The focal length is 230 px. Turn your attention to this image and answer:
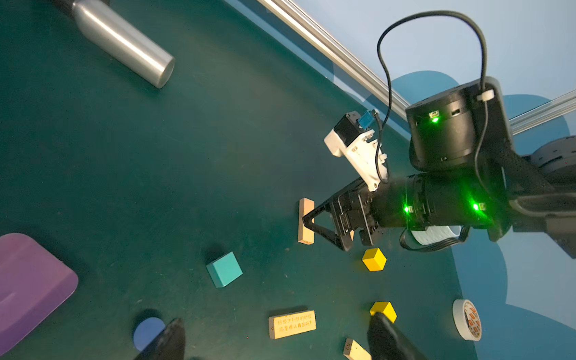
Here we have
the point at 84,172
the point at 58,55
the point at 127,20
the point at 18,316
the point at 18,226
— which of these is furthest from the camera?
the point at 127,20

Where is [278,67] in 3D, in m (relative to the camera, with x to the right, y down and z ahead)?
(-0.024, -0.230, 0.520)

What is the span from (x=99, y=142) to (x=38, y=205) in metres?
0.08

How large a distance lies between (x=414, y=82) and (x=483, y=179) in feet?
1.87

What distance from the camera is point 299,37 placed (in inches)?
21.64

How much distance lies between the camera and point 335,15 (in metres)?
0.55

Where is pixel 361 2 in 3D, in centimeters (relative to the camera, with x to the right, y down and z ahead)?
(15.8, -35.8, 53.0)

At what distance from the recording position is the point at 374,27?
1.860ft

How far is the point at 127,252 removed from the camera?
0.24m

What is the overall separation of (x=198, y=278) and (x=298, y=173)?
0.25 metres

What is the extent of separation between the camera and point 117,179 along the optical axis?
260 millimetres

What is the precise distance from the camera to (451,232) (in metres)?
0.24

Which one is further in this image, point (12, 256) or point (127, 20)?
point (127, 20)

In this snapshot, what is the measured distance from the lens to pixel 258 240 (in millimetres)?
344

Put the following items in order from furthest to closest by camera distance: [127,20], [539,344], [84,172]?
1. [539,344]
2. [127,20]
3. [84,172]

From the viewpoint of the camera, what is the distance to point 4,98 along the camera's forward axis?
8.88 inches

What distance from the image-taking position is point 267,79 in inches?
18.97

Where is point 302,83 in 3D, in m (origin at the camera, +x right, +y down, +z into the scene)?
(0.031, -0.208, 0.552)

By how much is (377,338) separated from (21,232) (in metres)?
0.30

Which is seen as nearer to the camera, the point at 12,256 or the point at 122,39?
the point at 12,256

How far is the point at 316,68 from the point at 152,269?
56.0cm

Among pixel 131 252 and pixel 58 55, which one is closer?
pixel 131 252

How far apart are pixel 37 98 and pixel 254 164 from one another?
267 mm
